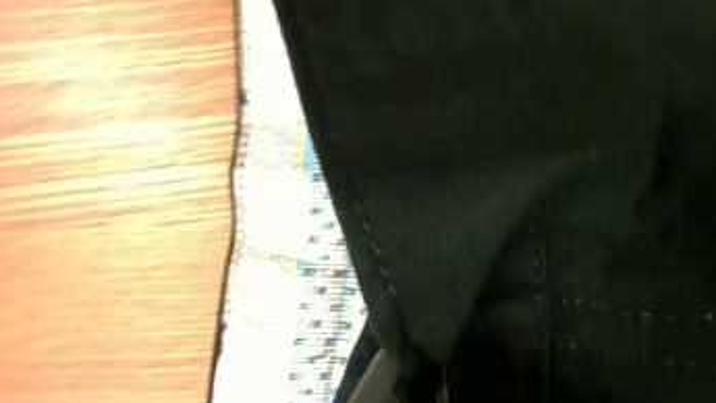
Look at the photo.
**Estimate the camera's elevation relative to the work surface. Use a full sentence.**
The lens's height over the work surface is 0.202 m.

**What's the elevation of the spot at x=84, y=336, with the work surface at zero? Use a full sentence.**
Measured up from the work surface, the spot at x=84, y=336 is at 0.000 m.

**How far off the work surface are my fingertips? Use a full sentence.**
The fingertips are 0.108 m off the work surface.

